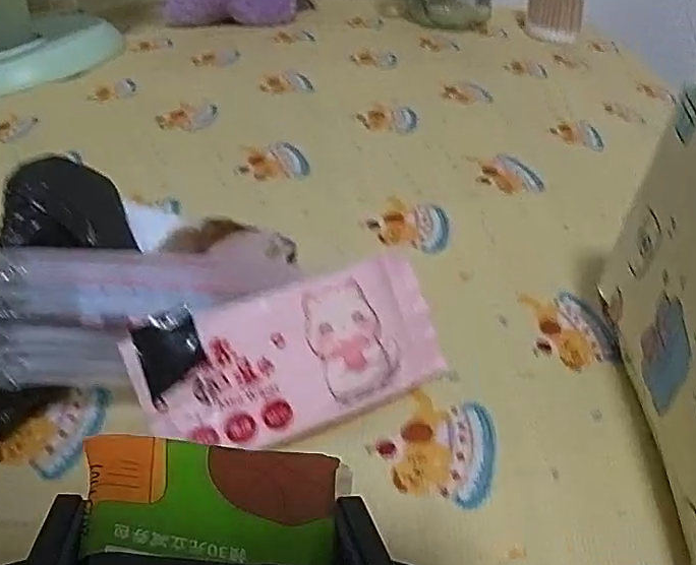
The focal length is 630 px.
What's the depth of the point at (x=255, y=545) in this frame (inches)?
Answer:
It's roughly 3.9 inches from the lens.
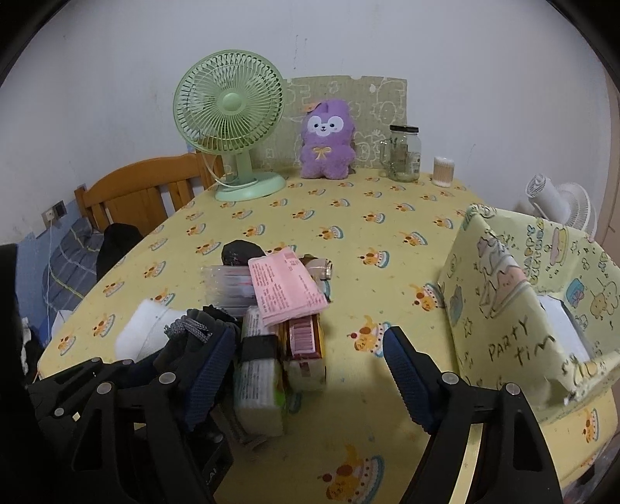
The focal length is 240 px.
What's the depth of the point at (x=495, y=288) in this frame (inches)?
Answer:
It's roughly 4.2 inches from the lens.
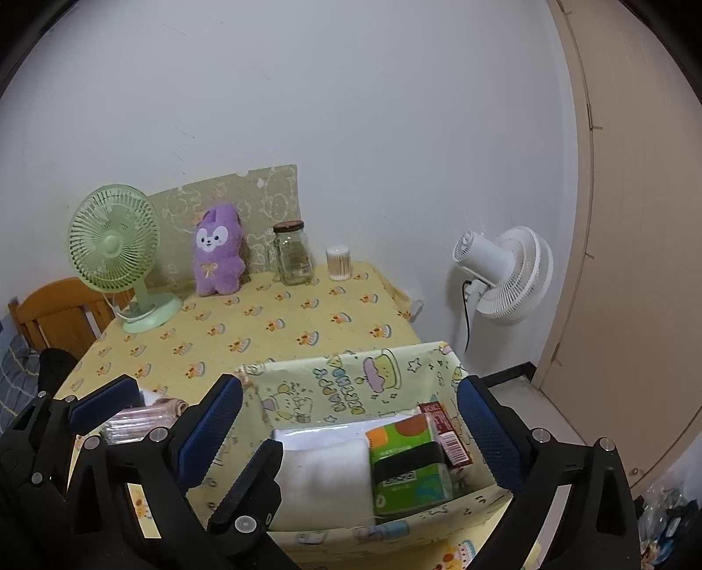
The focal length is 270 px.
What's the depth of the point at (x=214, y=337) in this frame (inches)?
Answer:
It's roughly 17.5 inches from the lens.
